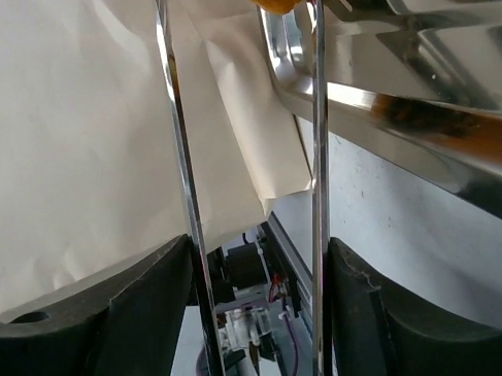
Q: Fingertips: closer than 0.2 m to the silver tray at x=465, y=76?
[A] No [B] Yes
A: [B] Yes
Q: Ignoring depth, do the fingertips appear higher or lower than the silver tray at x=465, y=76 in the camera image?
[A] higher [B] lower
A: [B] lower
